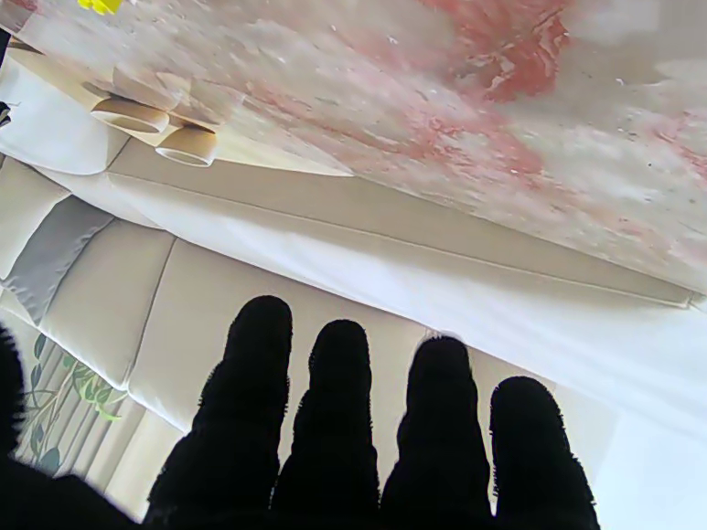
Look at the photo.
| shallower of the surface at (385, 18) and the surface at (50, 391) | the surface at (385, 18) |
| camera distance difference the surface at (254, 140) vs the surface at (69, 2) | 21.4 centimeters |
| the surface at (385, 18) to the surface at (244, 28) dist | 11.8 centimeters |
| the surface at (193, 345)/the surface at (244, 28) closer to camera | the surface at (244, 28) |
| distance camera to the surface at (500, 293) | 51.0 centimeters |
